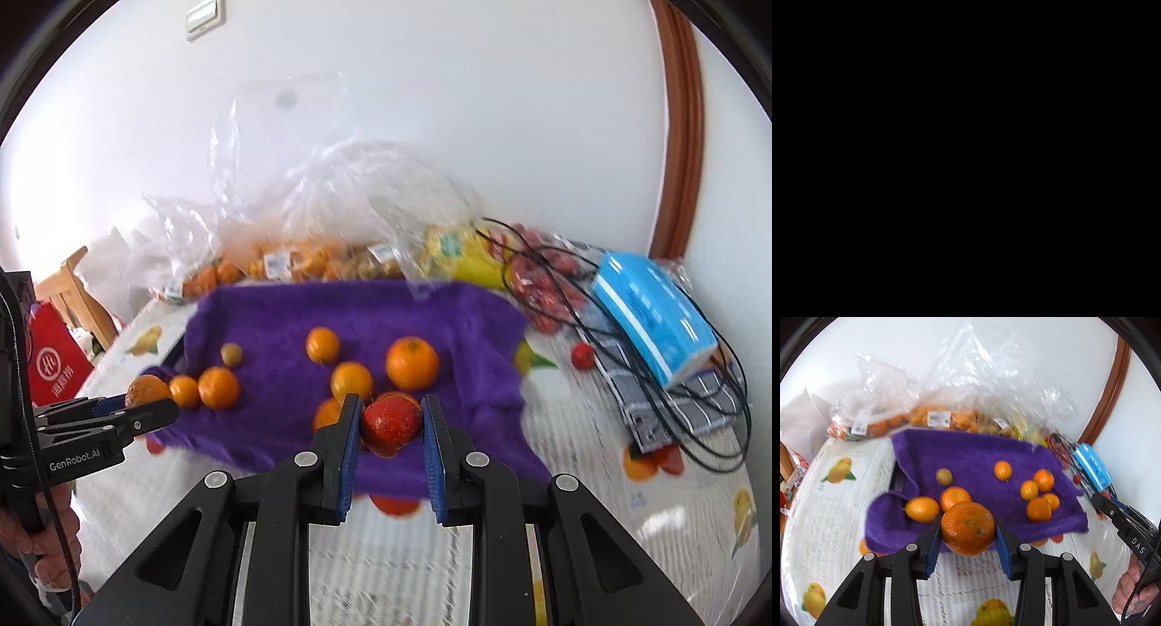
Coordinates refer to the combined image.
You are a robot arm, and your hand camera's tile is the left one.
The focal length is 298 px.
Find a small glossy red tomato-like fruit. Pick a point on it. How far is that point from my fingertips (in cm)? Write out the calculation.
Where the fingertips would meet: at (393, 409), depth ≈ 12.9 cm
Small glossy red tomato-like fruit: at (391, 422), depth ≈ 10.5 cm
Forward = object depth - fingertip depth = 10.5 - 12.9 = -2.4 cm
Right of the fingertips ≈ -0.1 cm
Down from the fingertips ≈ -0.2 cm
Straight-line distance = sqrt(forward^2 + right^2 + down^2) = sqrt((-2.4)^2 + (-0.1)^2 + (-0.2)^2) = 2.4 cm
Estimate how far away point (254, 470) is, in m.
0.191
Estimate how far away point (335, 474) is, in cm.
7.3
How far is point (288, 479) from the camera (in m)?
0.068
